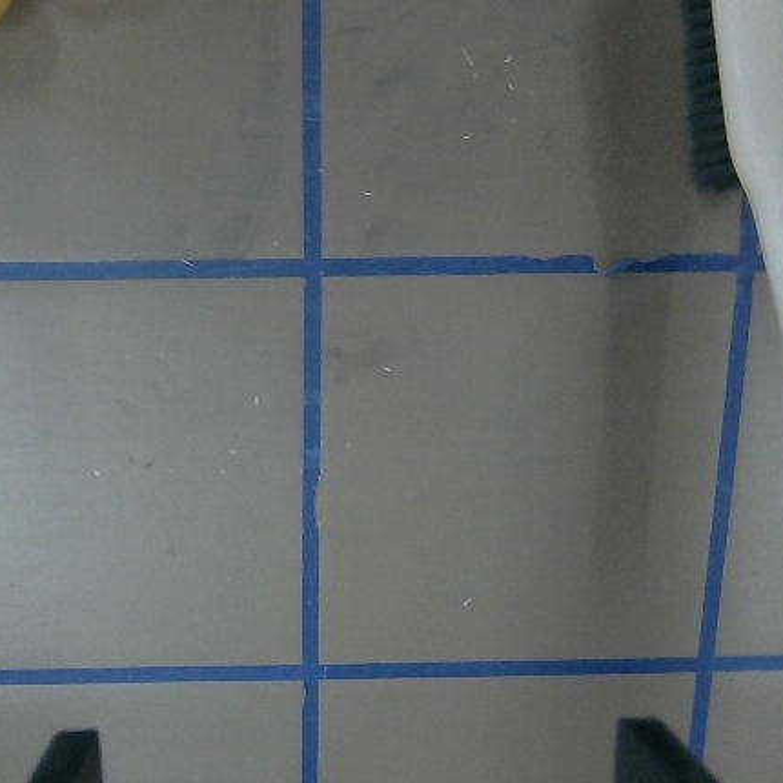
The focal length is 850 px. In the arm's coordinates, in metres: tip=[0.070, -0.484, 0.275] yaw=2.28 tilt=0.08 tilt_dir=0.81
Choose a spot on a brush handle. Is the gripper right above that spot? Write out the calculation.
Brush handle: at (756, 31)
Spot straight below the gripper: (311, 440)
Gap right in the picture ≈ 0.202 m
Gap up in the picture ≈ 0.196 m
Picture right, in the arm's axes = (cos(yaw), sin(yaw)) = (cos(2.28), sin(2.28)) = (-0.651, 0.759)
Picture up, in the arm's axes = (-sin(yaw), cos(yaw)) = (-0.759, -0.651)
Move = gap right · picture right + gap up · picture up = 0.202 · (-0.651, 0.759) + 0.196 · (-0.759, -0.651) = (-0.280, 0.026) m
Goal = tip + move = (0.070, -0.484) + (-0.280, 0.026) = (-0.210, -0.458) m
Length of the move = √((-0.280)² + 0.026²) = 0.281 m
Lined up (within 0.02 m)? 0.281 ≥ 0.02, so no
